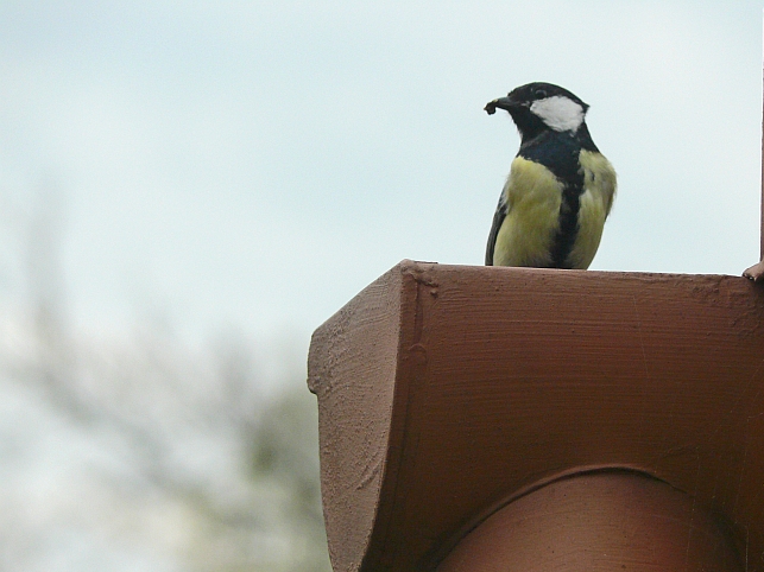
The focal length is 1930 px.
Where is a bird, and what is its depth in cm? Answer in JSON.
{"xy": [549, 184], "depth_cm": 66.7}
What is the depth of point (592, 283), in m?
0.443
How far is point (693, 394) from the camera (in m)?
0.441
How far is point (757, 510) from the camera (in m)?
0.447
